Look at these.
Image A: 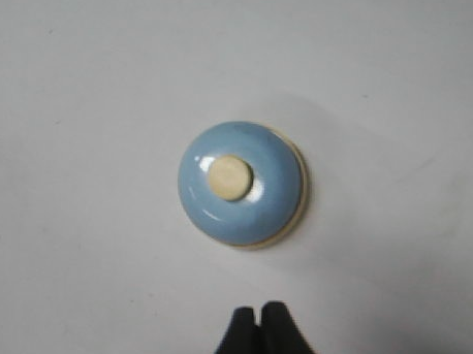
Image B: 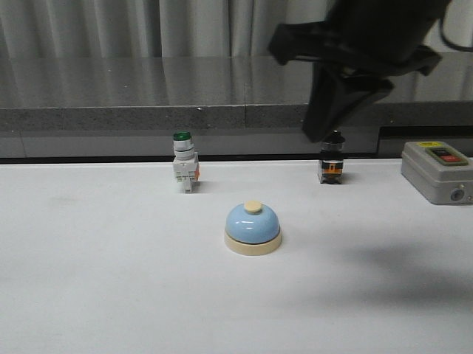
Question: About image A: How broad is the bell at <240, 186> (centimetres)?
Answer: 6.5cm

